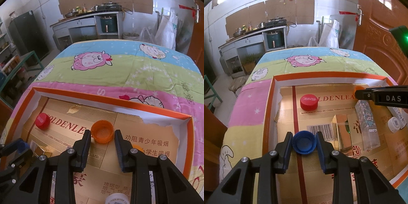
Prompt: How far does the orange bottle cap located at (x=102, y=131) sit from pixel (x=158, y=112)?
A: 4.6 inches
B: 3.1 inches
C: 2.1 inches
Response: B

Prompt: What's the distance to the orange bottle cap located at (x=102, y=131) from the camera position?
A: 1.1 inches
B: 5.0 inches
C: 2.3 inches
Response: B

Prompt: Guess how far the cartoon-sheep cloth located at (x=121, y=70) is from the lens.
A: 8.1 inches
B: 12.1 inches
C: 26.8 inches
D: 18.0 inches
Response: A

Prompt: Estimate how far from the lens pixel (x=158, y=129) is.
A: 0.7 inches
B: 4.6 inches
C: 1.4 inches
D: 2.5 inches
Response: B

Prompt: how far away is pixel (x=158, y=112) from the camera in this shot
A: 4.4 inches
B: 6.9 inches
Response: A

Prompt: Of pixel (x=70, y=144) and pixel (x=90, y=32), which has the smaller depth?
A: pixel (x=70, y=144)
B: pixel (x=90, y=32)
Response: A

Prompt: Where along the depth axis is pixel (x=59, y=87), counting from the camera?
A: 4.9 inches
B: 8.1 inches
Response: B

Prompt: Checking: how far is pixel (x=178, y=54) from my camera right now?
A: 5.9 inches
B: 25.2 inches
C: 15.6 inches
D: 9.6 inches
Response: D

